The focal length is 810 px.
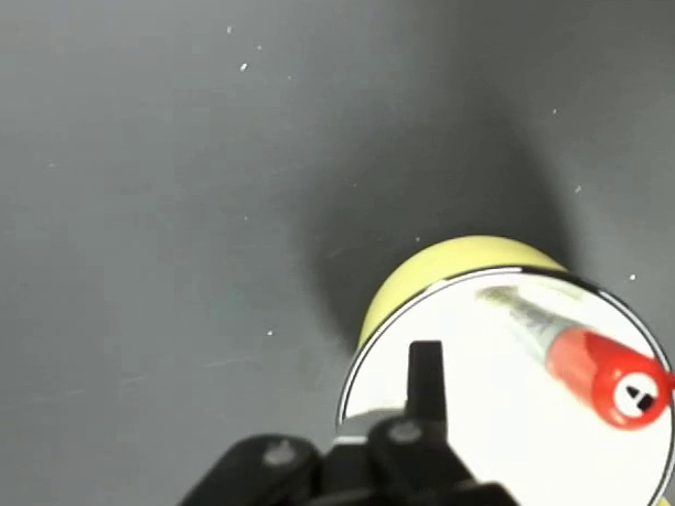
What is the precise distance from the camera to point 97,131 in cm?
29.3

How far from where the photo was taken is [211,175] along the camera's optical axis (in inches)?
11.58

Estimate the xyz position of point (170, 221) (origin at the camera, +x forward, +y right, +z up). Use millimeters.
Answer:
(298, -59, 11)

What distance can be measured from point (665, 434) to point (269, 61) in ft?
0.581

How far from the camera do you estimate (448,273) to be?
0.229m

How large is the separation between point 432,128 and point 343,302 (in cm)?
7.1

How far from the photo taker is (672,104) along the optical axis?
11.00 inches

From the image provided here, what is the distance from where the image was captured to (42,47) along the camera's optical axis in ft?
0.949

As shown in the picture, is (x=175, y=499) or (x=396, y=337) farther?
(x=175, y=499)

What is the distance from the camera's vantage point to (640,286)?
0.292 m

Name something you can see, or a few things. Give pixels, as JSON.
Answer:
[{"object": "cup", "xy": [445, 265]}]

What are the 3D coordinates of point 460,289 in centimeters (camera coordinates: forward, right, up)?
(20.9, 3.2, -1.0)

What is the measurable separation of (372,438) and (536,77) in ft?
0.633

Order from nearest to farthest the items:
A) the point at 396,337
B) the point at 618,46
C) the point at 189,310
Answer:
the point at 396,337 → the point at 618,46 → the point at 189,310

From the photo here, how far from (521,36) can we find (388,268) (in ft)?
0.307

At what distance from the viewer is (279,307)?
302 mm

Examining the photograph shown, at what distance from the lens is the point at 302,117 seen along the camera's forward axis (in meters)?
0.288

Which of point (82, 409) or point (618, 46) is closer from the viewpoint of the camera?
point (618, 46)
